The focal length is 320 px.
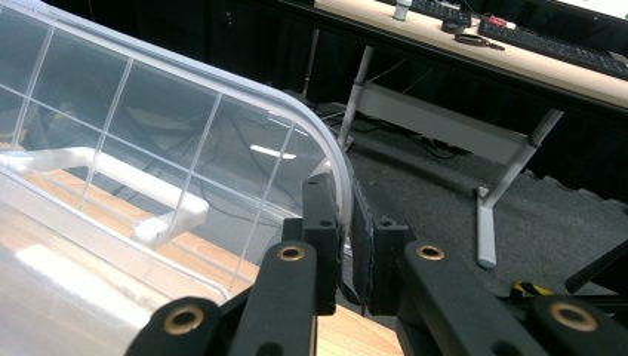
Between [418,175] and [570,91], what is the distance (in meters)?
0.951

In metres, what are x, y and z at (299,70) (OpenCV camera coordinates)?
(-0.079, -0.660, 1.951)

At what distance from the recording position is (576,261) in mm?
1401

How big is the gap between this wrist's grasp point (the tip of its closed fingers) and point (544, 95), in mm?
821

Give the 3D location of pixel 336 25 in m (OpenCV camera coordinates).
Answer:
(0.061, -0.388, 0.812)

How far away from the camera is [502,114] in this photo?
1.600 meters

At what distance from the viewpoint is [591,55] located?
996mm

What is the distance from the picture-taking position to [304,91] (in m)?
2.018

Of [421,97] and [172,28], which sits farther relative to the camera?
[421,97]

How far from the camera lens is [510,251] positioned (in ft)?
4.493

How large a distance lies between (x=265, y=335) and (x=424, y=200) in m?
1.558

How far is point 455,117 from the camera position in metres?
1.386

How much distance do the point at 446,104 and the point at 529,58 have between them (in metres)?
0.786

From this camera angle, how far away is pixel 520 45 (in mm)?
958

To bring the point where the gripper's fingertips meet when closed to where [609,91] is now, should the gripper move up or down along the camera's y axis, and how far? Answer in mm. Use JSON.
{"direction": "up", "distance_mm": 226}

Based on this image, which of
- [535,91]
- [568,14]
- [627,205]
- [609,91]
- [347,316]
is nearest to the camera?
[347,316]

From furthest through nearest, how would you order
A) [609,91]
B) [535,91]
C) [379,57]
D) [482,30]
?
[379,57] → [482,30] → [609,91] → [535,91]

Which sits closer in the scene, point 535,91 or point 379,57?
point 535,91

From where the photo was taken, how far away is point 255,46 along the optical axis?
168.9cm

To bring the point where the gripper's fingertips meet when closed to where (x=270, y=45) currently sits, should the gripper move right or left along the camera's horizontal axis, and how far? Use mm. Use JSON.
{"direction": "left", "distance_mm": 257}

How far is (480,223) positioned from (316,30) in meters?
1.294

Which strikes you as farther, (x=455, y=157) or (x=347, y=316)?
(x=455, y=157)

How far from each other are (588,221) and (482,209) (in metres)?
0.657

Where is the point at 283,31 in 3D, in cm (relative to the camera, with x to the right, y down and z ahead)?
(-16.7, -83.8, 182.4)

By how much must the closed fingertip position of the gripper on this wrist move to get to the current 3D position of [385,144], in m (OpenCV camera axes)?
(0.402, -0.203, 1.703)

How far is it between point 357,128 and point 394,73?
0.382 m

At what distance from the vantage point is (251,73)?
1.800 m
